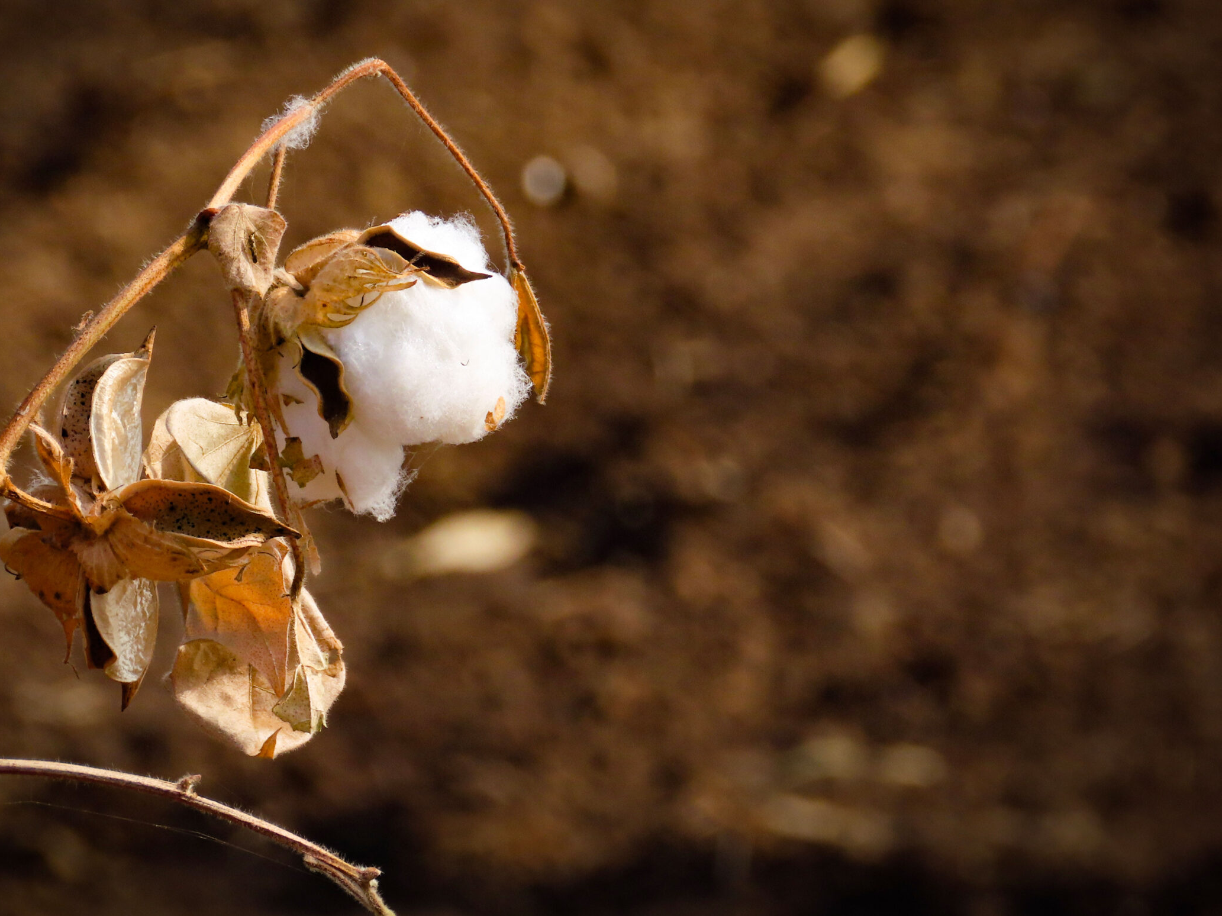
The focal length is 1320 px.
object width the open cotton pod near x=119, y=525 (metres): 0.056
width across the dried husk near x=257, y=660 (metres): 0.036
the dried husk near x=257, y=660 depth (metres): 0.270
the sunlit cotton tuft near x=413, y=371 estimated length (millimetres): 57
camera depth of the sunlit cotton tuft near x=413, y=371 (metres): 0.251
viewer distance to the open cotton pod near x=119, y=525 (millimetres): 252
